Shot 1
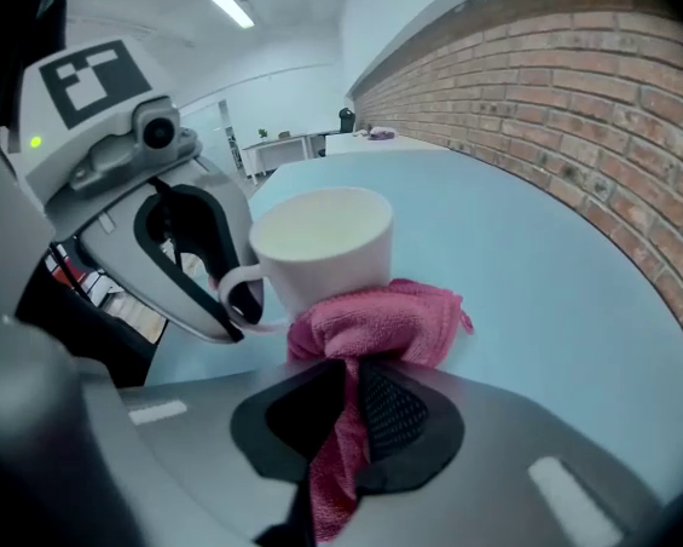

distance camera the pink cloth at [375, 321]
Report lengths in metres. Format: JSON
{"result_m": 0.095}

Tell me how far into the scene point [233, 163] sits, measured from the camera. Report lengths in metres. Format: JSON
{"result_m": 3.408}

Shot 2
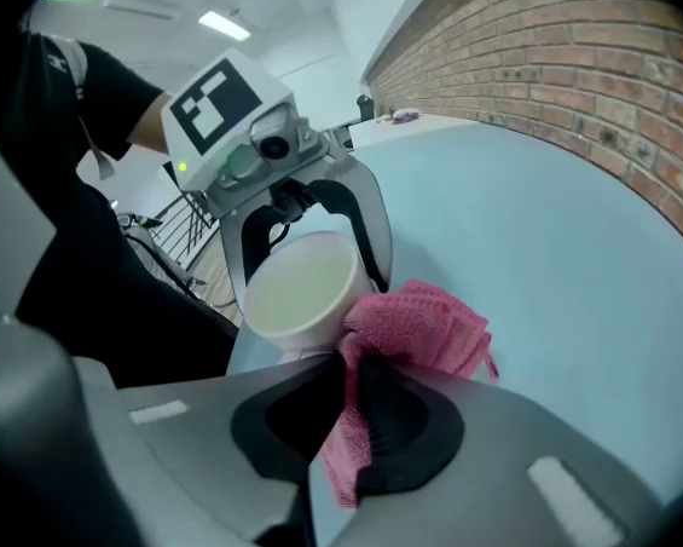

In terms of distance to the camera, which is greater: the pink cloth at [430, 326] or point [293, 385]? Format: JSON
{"result": "pink cloth at [430, 326]"}

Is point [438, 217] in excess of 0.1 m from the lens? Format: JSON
{"result": true}

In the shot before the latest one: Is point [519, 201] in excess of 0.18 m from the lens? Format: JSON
{"result": true}

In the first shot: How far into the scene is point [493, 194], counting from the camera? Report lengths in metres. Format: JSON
{"result_m": 0.296}

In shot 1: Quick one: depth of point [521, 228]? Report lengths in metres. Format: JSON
{"result_m": 0.207}

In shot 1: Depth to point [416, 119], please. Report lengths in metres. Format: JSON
{"result_m": 0.869}

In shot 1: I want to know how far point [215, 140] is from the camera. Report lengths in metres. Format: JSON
{"result_m": 2.936}

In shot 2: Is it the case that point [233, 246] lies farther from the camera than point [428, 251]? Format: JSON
{"result": false}

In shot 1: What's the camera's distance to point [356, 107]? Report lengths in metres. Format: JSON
{"result_m": 2.440}

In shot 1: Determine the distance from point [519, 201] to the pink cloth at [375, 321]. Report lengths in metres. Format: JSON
{"result_m": 0.431}

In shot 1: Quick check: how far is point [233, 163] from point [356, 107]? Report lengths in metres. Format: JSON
{"result_m": 2.835}

